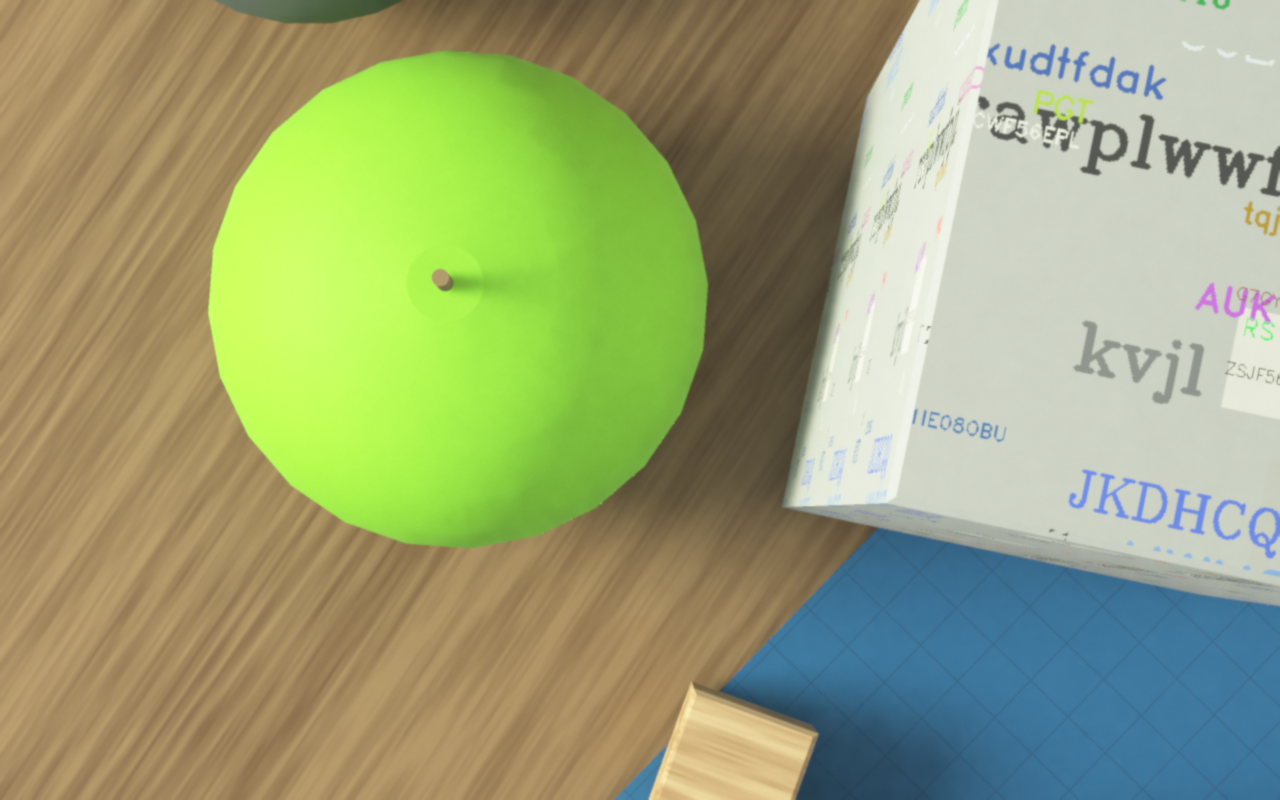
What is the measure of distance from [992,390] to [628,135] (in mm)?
174

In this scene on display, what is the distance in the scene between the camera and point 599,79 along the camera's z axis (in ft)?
1.65

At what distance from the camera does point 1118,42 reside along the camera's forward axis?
0.940 feet

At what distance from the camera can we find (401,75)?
44.7 centimetres

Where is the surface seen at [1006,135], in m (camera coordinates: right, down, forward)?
(0.036, -0.026, 0.286)

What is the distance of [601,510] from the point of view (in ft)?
1.64

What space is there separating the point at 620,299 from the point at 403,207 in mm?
35

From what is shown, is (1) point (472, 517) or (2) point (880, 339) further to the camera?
(1) point (472, 517)

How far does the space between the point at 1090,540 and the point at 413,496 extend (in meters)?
0.17

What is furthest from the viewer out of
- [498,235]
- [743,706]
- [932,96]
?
[743,706]

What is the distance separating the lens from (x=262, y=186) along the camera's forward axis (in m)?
0.44

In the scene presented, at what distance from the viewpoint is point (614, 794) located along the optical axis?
0.50 meters

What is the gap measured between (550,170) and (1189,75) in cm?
16.3

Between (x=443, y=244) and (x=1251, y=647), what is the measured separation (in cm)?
16.1

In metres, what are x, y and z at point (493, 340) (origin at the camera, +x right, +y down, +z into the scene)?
(-0.021, -0.009, 0.429)

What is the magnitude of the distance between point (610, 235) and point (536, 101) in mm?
24

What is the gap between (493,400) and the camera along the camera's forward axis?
1.415ft

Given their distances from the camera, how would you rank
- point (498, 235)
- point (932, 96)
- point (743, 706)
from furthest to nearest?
point (743, 706) → point (498, 235) → point (932, 96)

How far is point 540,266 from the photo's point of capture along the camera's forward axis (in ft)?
1.41

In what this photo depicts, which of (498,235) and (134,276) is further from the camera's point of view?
(134,276)

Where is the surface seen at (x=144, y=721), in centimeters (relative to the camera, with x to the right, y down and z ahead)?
(-8.4, 5.4, 49.8)

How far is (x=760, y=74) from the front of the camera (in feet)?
1.65

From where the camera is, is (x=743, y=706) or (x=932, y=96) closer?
(x=932, y=96)
